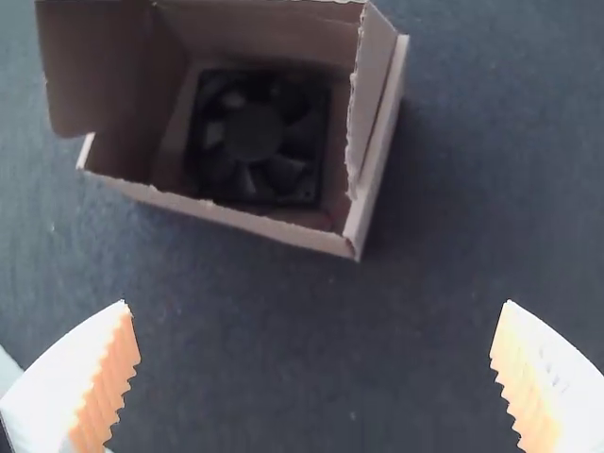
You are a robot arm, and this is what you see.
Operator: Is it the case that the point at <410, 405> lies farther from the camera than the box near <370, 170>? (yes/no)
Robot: Yes.
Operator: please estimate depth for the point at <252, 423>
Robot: 33.6 cm.
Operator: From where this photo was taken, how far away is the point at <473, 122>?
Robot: 35.4 cm.
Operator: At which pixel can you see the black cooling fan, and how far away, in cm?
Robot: <257, 137>, 33.8 cm
